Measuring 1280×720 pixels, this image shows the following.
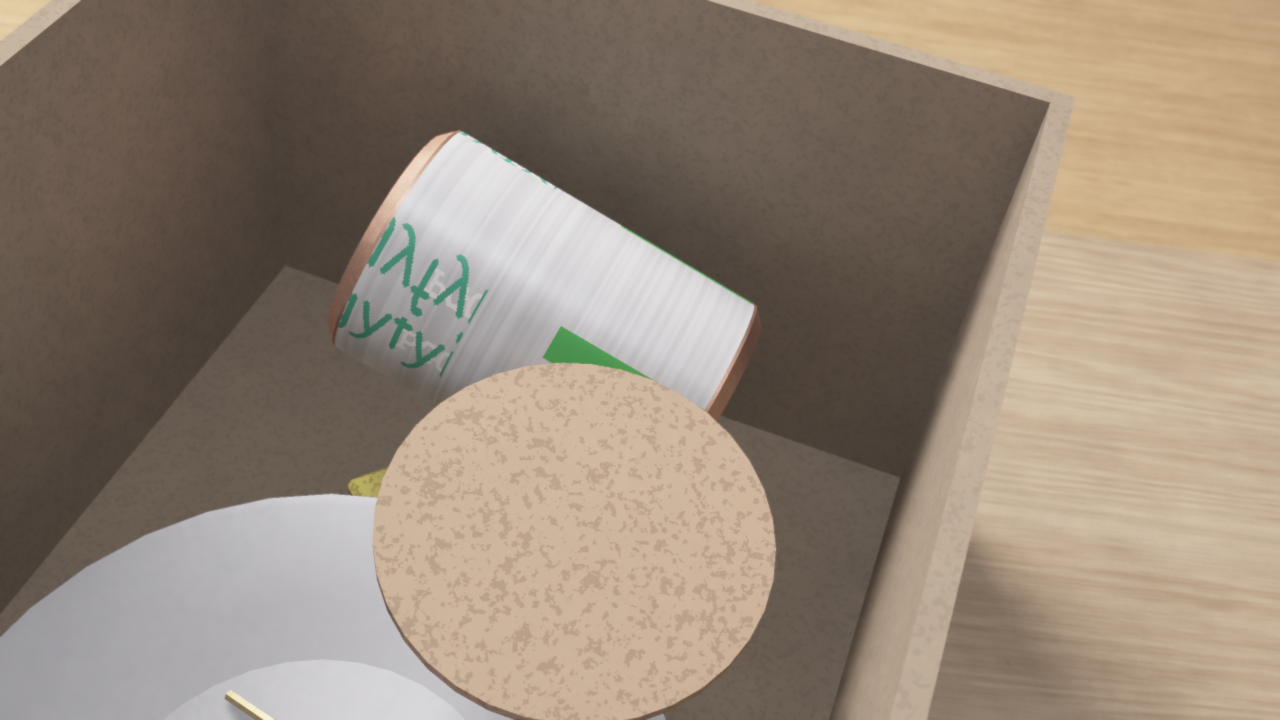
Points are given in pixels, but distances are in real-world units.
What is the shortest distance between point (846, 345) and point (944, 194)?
7.3cm

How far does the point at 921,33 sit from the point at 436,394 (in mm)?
1708

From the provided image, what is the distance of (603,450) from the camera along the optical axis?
14.56 inches

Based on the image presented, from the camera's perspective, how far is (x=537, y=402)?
0.376 m

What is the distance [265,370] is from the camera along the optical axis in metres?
0.511

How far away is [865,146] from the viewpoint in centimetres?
42.1

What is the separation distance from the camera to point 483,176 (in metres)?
0.398

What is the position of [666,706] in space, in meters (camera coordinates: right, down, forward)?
(0.006, 0.081, 0.332)

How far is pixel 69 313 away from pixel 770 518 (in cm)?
21.4

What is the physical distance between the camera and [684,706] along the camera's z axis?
438mm

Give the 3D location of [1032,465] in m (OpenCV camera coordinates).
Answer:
(0.146, 0.039, 0.527)

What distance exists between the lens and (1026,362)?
1.851 feet

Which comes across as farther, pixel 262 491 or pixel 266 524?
pixel 262 491

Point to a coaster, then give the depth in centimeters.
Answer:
(573, 545), 35.3 centimeters

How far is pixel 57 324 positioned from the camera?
41.0 cm

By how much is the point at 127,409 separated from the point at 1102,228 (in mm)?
1476

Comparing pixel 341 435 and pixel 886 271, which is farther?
pixel 341 435

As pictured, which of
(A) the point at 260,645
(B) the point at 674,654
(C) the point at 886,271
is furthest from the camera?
(C) the point at 886,271
